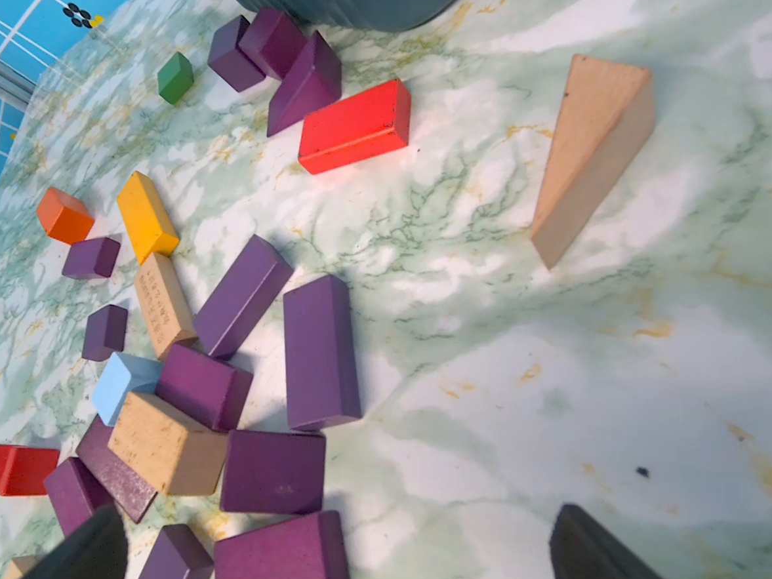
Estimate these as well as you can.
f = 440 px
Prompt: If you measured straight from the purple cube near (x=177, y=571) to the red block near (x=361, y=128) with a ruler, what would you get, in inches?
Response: 8.2 in

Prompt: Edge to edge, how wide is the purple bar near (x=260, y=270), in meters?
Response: 0.030 m

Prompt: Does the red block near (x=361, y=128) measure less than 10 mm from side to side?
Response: No

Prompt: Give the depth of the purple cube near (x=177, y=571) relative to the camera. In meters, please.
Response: 0.192 m

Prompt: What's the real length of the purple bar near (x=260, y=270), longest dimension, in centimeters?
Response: 6.1 cm

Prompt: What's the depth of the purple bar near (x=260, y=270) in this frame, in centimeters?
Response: 22.8 cm

